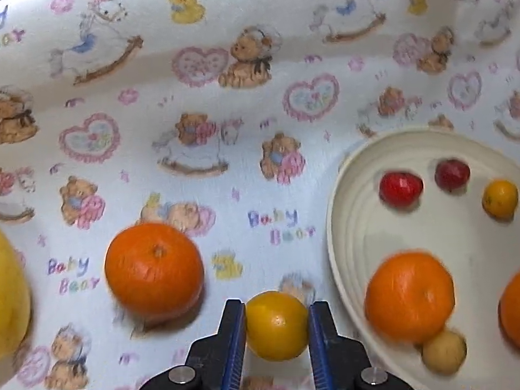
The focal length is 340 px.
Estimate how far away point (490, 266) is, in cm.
19.2
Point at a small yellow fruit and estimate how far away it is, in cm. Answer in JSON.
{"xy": [275, 316], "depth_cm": 11.3}
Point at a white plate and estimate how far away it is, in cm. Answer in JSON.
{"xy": [483, 251], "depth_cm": 19.8}
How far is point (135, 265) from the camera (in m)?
0.15
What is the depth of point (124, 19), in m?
0.12
